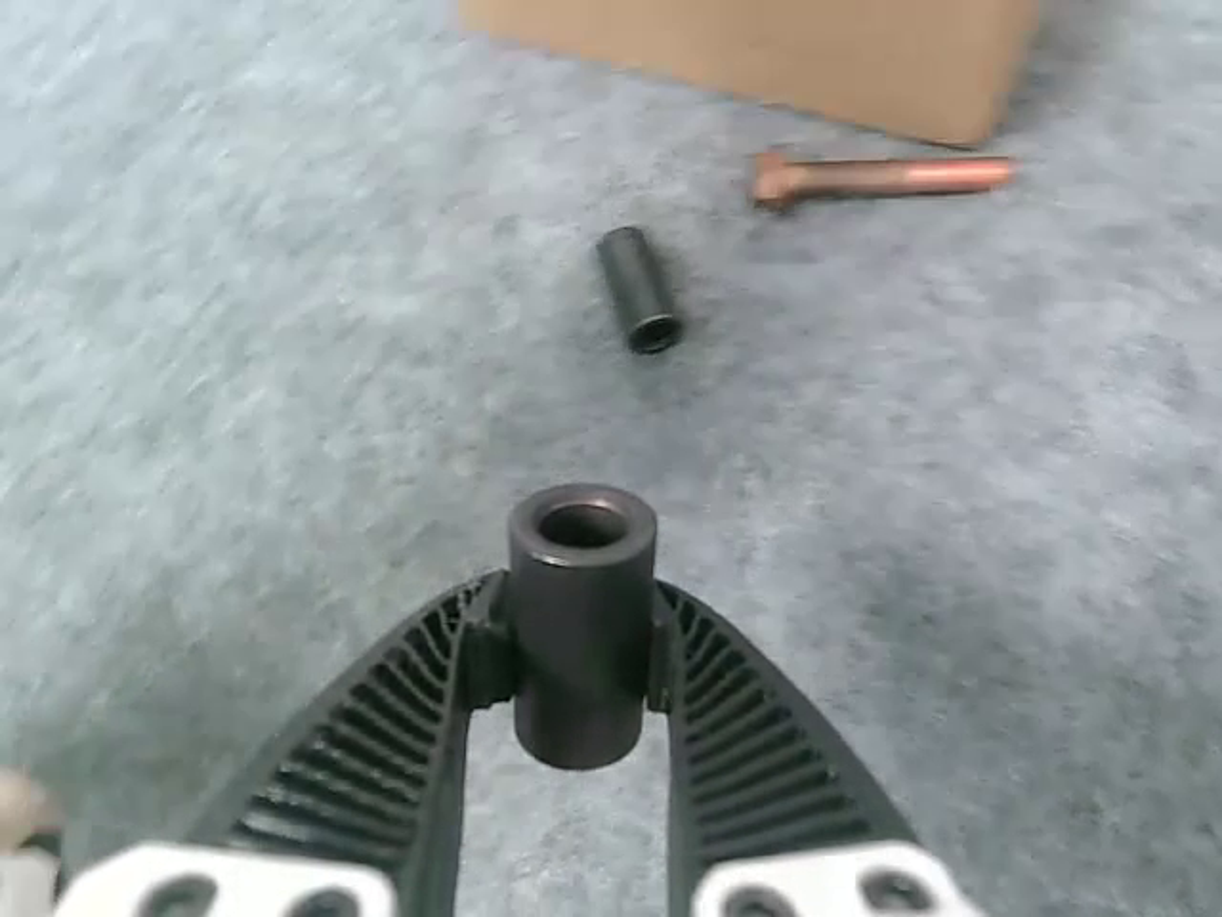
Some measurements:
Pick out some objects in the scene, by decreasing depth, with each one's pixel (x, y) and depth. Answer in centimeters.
- copper bolt: [779, 182], 24.9 cm
- cardboard box: [942, 71], 23.7 cm

